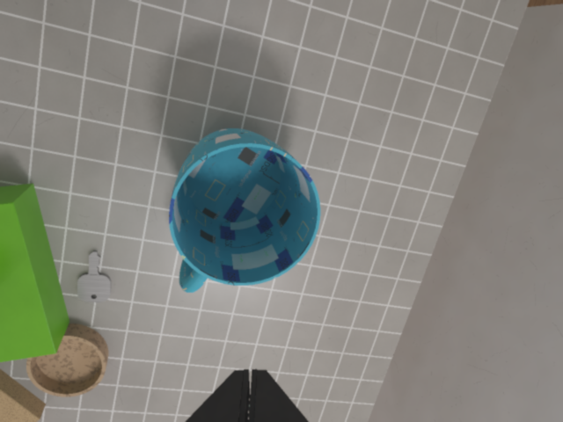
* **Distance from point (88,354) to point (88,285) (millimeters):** 60
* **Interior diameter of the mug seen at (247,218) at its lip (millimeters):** 81
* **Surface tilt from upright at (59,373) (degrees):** 90
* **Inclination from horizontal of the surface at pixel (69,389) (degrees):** 89
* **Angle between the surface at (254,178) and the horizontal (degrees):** 0
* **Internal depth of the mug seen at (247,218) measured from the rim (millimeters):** 80
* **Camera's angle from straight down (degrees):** 23
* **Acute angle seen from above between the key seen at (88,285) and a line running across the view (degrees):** 81
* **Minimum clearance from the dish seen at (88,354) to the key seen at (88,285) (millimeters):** 22
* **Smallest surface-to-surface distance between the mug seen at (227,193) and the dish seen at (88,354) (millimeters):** 96
